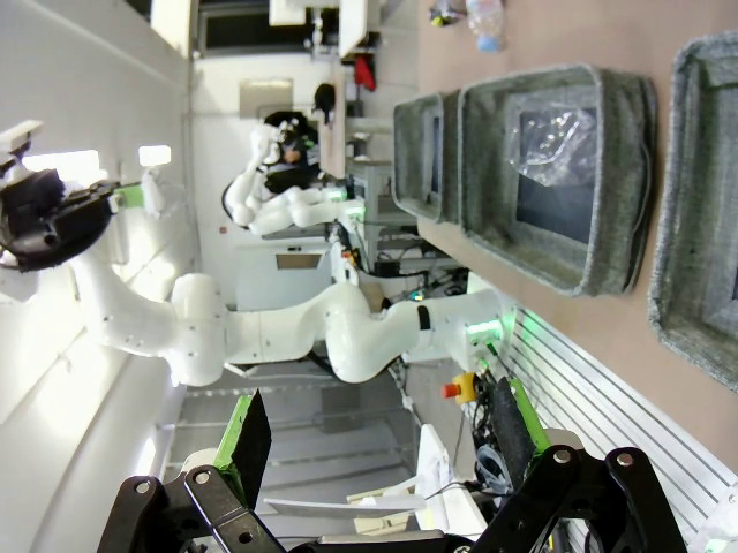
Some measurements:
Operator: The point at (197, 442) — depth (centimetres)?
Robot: Approximately 342.7cm.
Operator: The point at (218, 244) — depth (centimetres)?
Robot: Approximately 552.7cm.
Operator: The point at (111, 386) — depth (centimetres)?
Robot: Approximately 264.3cm.
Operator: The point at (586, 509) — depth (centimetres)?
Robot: Approximately 9.0cm.
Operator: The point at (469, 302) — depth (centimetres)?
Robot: Approximately 94.6cm.
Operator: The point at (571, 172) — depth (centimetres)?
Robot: Approximately 44.5cm.
